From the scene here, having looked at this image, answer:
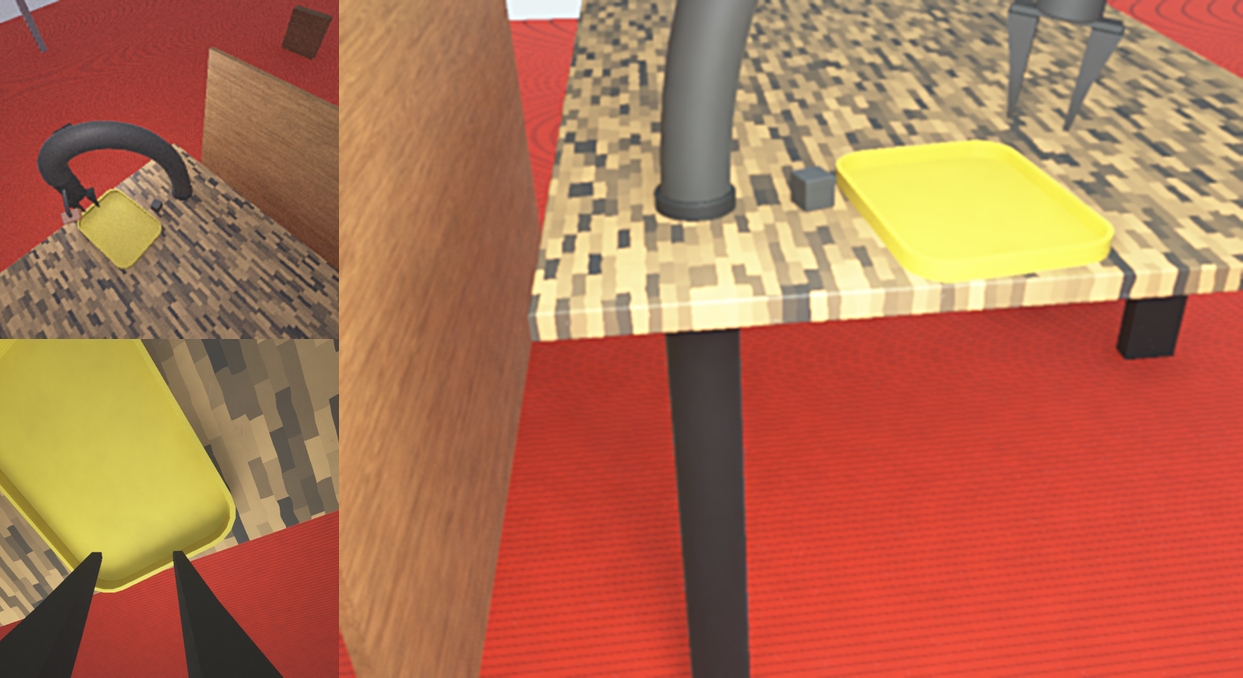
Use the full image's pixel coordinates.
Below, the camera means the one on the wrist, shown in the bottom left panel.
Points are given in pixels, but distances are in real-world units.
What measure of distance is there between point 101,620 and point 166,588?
56.6cm

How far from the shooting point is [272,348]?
0.660 ft

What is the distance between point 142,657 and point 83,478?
5.819 feet

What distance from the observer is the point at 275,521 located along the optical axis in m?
0.259

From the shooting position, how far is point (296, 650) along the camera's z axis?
1.473 metres

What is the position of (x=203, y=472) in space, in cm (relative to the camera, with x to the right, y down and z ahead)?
(3.7, -3.9, 23.9)

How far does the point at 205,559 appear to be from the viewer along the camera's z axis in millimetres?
1262

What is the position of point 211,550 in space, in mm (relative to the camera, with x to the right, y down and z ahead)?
(51, 52, 276)

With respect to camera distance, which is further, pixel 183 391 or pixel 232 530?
pixel 232 530

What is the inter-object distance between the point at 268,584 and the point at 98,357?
4.592 feet

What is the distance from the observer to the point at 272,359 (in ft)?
0.669

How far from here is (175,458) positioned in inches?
9.23

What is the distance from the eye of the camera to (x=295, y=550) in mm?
1220

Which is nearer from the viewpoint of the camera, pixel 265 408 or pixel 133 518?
pixel 265 408

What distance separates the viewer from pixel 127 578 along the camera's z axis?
11.39 inches

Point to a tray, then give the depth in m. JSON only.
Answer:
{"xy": [91, 453], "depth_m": 0.235}

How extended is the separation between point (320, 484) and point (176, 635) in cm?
153.9
